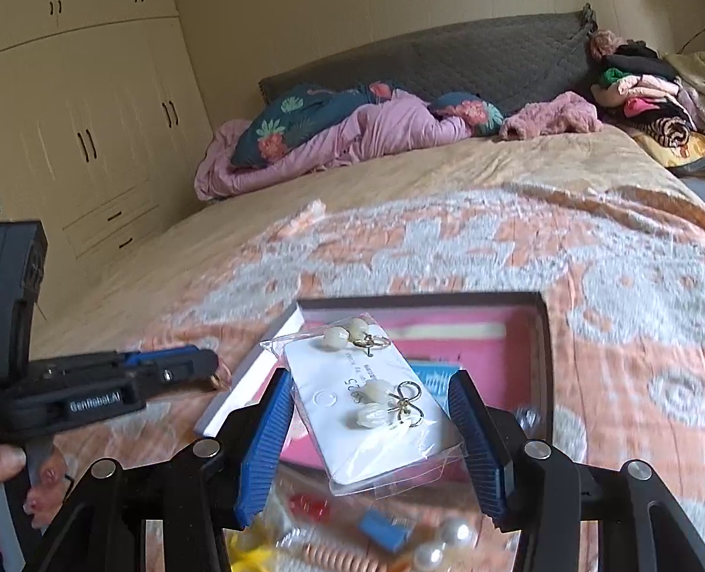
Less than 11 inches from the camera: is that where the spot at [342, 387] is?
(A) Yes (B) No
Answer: (A)
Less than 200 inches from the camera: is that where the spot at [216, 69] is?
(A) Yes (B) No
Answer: (A)
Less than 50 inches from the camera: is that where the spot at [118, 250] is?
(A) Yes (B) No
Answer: (B)
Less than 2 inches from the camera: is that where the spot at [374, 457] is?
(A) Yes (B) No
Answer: (B)
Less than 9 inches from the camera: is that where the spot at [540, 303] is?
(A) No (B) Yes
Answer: (A)
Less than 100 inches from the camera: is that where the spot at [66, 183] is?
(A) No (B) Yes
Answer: (B)
